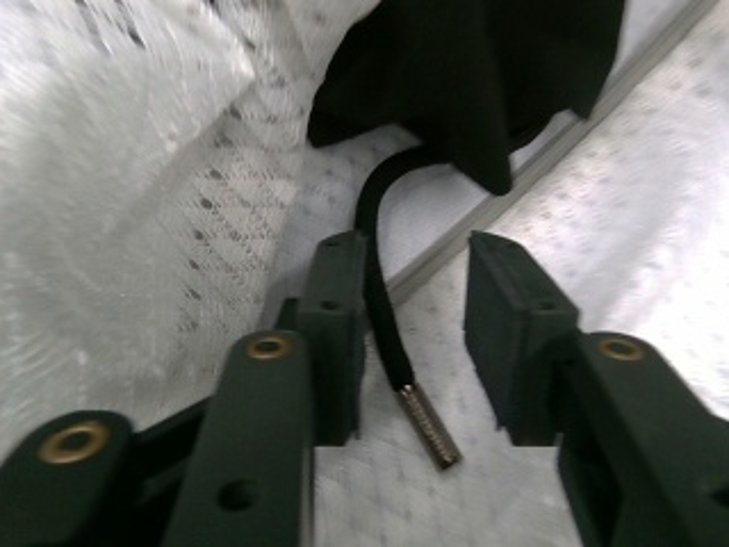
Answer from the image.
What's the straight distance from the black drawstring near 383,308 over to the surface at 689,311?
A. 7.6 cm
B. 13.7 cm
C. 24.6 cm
A
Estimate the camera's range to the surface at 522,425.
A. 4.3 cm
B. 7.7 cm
B
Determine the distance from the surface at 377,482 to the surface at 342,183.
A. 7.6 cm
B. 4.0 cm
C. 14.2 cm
A
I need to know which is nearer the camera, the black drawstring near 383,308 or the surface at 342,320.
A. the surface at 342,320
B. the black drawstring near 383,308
A
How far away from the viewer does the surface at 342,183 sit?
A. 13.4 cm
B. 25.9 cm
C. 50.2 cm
A
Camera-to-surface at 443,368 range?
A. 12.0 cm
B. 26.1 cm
A
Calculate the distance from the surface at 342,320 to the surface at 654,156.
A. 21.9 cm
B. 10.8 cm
B
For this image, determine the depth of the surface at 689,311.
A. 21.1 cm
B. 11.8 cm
B
